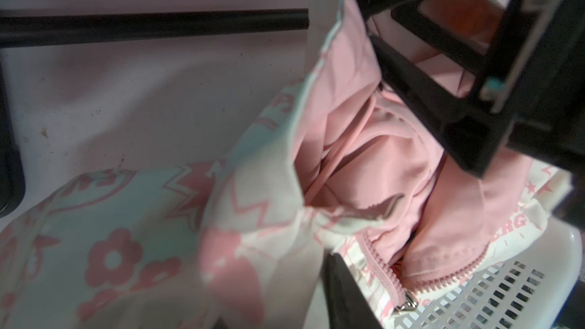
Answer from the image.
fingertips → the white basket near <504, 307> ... 0.258 m
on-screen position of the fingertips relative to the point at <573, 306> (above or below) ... above
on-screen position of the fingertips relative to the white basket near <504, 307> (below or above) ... above
